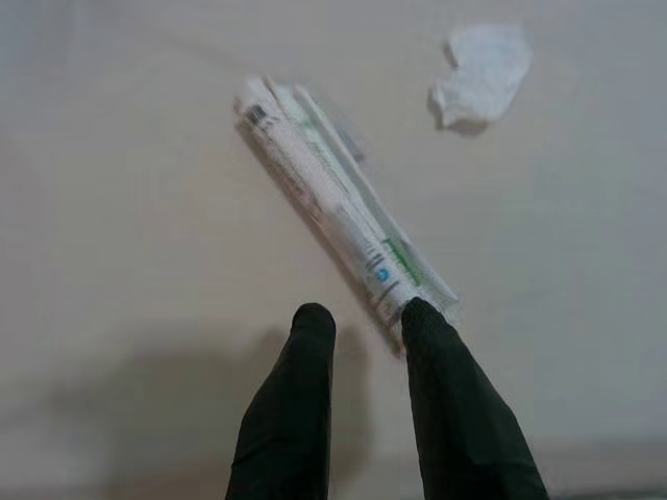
What's the camera's distance to the small crumpled white tissue? approximately 7.8 in
Teleop here, how wide is the small crumpled white tissue so I can set the jaws? approximately 1.3 in
The long white wrapper is how far from the camera? approximately 6.6 in
